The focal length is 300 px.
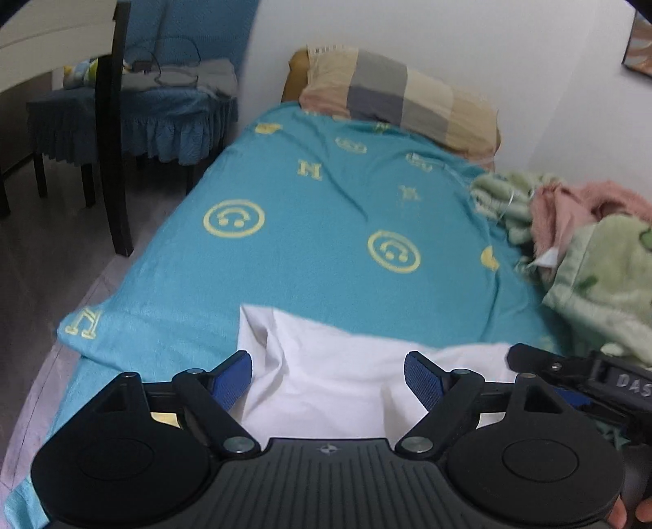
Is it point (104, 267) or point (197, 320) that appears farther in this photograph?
point (104, 267)

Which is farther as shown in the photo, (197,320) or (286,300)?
(286,300)

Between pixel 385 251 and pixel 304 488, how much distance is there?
0.35 metres

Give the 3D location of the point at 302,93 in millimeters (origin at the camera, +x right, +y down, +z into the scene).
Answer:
(-81, -591, 811)

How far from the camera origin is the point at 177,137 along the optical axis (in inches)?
29.87

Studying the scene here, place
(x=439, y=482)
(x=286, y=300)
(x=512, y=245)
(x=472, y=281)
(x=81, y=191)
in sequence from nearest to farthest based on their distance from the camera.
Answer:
(x=439, y=482)
(x=286, y=300)
(x=472, y=281)
(x=512, y=245)
(x=81, y=191)

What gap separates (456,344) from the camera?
298 millimetres

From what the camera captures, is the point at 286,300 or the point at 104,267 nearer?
the point at 286,300

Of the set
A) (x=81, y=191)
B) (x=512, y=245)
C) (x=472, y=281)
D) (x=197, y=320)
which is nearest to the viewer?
(x=197, y=320)

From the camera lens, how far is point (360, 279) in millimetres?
327

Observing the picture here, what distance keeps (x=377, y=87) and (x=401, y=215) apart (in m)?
0.59

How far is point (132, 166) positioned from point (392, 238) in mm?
1200

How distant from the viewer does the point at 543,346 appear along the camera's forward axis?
1.225 feet

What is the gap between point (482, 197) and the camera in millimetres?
687

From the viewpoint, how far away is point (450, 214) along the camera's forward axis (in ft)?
1.73

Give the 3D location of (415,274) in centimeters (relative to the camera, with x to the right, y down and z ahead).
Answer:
(10.6, -1.1, 36.4)

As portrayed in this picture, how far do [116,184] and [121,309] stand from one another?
57.4cm

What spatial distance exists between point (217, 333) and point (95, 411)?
17.2cm

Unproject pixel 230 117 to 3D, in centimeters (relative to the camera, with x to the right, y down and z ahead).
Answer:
(-36.8, -62.3, 97.7)

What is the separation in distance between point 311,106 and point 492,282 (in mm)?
690

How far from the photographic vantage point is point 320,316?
0.28 meters

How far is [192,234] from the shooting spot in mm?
315

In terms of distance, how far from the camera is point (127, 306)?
233 mm
